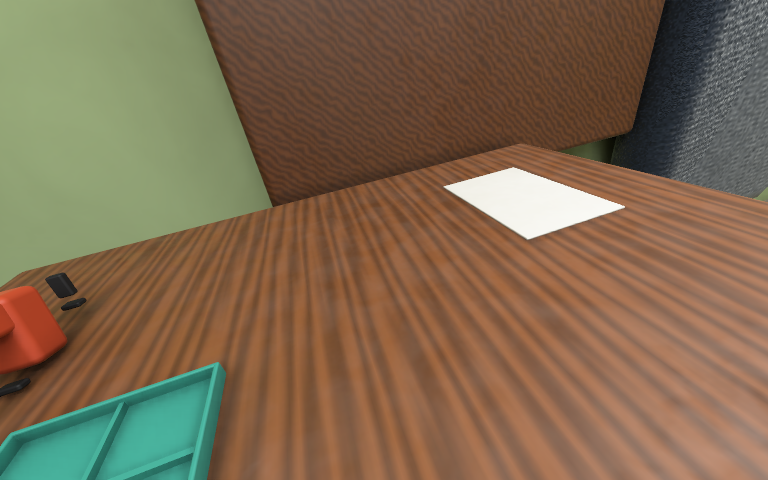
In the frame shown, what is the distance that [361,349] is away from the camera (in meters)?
0.31

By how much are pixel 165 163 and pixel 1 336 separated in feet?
1.86

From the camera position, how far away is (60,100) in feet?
2.16

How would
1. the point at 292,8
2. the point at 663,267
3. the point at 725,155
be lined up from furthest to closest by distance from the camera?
the point at 725,155, the point at 292,8, the point at 663,267

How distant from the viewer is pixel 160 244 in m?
0.62

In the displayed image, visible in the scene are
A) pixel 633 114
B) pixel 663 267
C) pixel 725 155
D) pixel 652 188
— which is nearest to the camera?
pixel 663 267

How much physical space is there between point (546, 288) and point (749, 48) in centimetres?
119.6

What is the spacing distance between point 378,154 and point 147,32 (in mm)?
571

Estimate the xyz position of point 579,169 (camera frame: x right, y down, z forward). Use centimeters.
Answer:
(40.9, -14.7, 61.8)

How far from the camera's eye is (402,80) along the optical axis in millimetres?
712

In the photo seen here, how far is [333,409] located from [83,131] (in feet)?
2.91

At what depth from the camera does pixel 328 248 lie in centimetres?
49.9

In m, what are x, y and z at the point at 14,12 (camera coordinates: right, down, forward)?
(-0.728, -0.448, 0.583)

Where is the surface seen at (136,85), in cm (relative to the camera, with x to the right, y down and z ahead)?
(-57.3, -35.8, 68.5)

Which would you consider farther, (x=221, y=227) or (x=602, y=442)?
(x=221, y=227)

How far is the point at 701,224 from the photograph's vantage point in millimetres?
398

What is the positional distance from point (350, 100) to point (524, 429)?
0.69 metres

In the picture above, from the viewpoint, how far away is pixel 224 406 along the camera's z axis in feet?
0.91

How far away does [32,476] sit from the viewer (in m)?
0.24

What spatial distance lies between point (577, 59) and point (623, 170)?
44.7cm

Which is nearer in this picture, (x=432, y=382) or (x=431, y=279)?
(x=432, y=382)

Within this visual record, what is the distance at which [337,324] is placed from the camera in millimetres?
344

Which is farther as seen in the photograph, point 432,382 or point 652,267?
point 652,267
